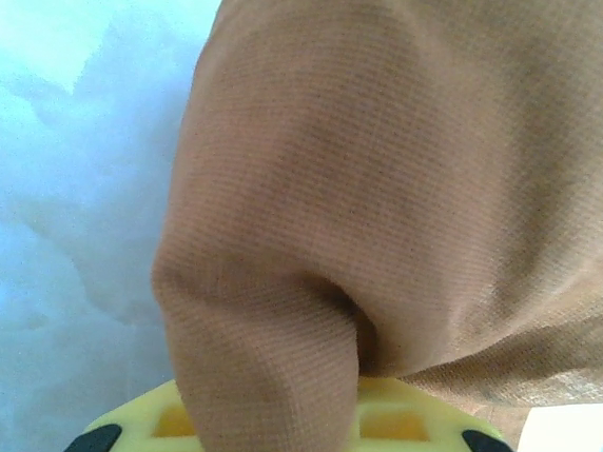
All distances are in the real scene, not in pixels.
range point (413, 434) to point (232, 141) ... 5.2 cm.
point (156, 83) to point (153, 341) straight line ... 7.8 cm.
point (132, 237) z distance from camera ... 11.8 cm.
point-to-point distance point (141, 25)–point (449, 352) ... 10.7 cm.
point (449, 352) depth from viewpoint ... 6.8 cm.
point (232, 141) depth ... 5.2 cm.
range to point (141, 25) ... 10.8 cm.
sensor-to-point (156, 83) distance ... 11.3 cm.
